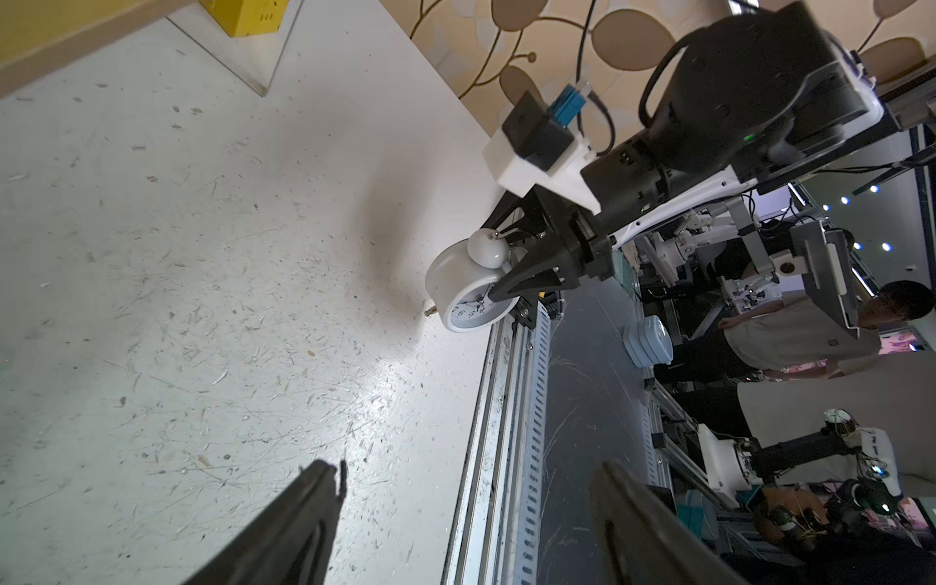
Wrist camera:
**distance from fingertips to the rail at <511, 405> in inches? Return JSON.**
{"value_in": 13.8}

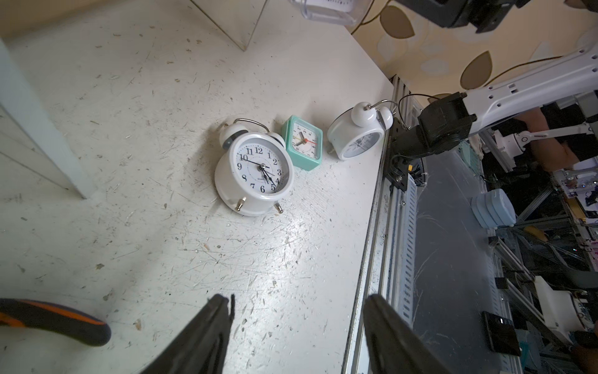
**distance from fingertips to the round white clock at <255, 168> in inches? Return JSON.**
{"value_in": 6.4}

